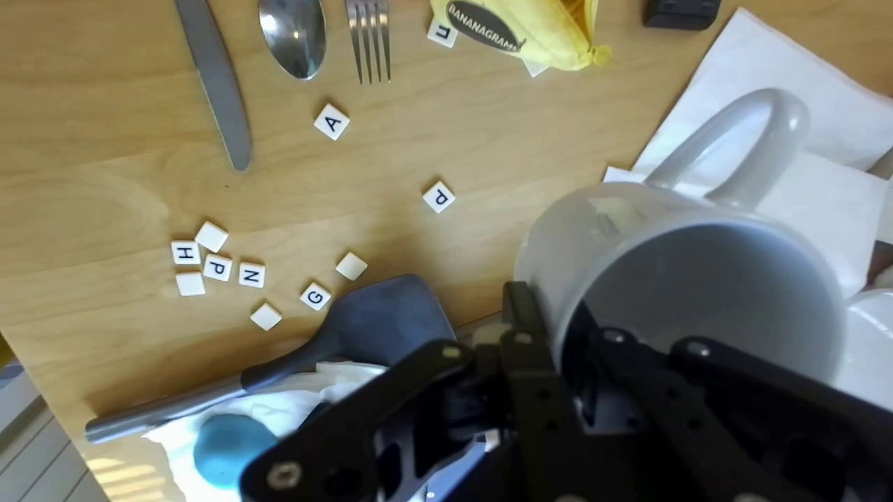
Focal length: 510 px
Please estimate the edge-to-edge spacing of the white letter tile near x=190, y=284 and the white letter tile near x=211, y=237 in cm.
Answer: 2.4 cm
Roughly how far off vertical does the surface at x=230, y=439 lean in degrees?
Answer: 45°
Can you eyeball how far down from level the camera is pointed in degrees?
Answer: 66°
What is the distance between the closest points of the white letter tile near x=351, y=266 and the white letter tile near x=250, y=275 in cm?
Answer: 5.7 cm
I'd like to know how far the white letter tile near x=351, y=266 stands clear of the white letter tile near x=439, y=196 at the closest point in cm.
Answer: 7.2 cm
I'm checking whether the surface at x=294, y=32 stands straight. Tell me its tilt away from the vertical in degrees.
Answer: 74°
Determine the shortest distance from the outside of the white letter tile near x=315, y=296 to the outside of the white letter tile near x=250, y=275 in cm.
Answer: 3.2 cm
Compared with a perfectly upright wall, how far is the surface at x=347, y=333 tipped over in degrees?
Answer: 75°
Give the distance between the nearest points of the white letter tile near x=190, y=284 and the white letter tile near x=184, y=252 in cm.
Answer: 0.8 cm
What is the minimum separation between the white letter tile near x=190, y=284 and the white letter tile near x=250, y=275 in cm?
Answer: 2.9 cm
